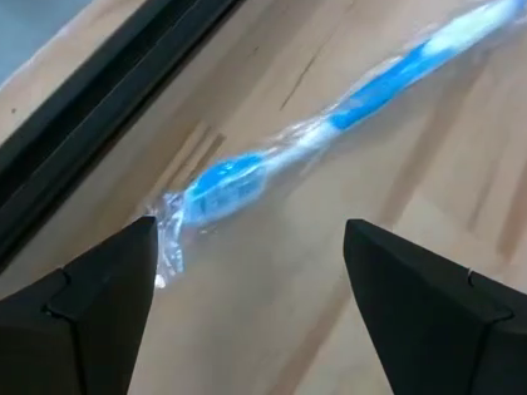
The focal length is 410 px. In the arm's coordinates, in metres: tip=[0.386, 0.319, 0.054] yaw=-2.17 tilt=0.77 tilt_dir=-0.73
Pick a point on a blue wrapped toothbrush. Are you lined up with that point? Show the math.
Blue wrapped toothbrush: pixel (336, 113)
Spot straight below the gripper: (236, 262)
Offset right in the picture ≈ 0.037 m
Offset up in the picture ≈ 0.054 m
Picture right, in the arm's axes = (cos(yaw), sin(yaw)) = (cos(-2.17), sin(-2.17)) = (-0.564, -0.826)
Picture up, in the arm's axes = (-sin(yaw), cos(yaw)) = (0.826, -0.564)
Move = offset right * picture right + offset up * picture up = 0.037 * (-0.564, -0.826) + 0.054 * (0.826, -0.564) = (0.024, -0.061) m
Goal = tip + move = (0.386, 0.319) + (0.024, -0.061) = (0.410, 0.258) m
Distance to move = sqrt(0.024^2 + (-0.061)^2) = 0.066 m
Lined up (within 0.02 m)? 0.066 >= 0.02, so no
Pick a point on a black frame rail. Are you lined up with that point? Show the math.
Black frame rail: pixel (124, 82)
Spot straight below the gripper: (236, 262)
Offset right in the picture ≈ -0.039 m
Offset up in the picture ≈ 0.056 m
Picture right, in the arm's axes = (cos(yaw), sin(yaw)) = (cos(-2.17), sin(-2.17)) = (-0.564, -0.826)
Picture up, in the arm's axes = (-sin(yaw), cos(yaw)) = (0.826, -0.564)
Move = offset right * picture right + offset up * picture up = -0.039 * (-0.564, -0.826) + 0.056 * (0.826, -0.564) = (0.068, 0.001) m
Goal = tip + move = (0.386, 0.319) + (0.068, 0.001) = (0.454, 0.320) m
Distance to move = sqrt(0.068^2 + 0.001^2) = 0.068 m
Lined up (within 0.02 m)? 0.068 >= 0.02, so no
